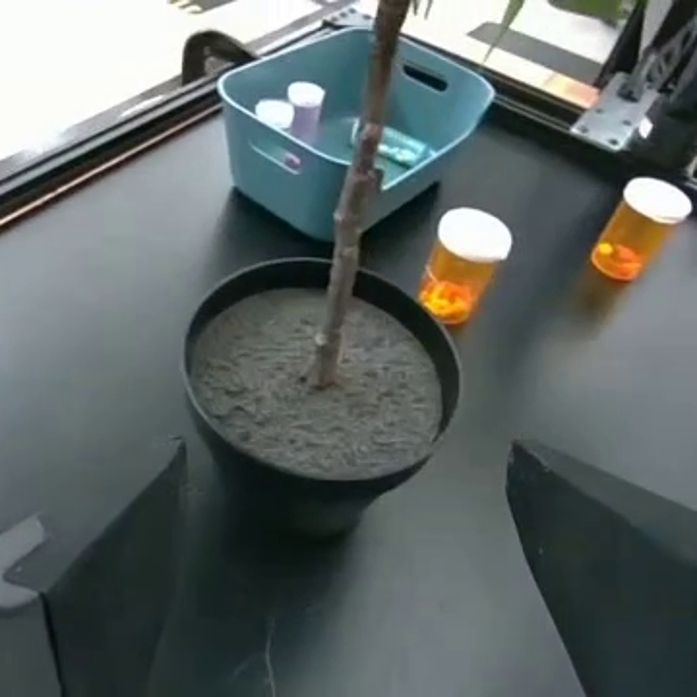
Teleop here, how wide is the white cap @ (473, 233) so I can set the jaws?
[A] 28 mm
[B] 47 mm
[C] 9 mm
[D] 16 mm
B

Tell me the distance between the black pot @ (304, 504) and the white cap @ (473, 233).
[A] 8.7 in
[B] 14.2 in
A

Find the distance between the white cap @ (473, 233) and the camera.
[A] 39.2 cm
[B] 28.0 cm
A

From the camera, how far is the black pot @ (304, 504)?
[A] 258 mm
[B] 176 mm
A

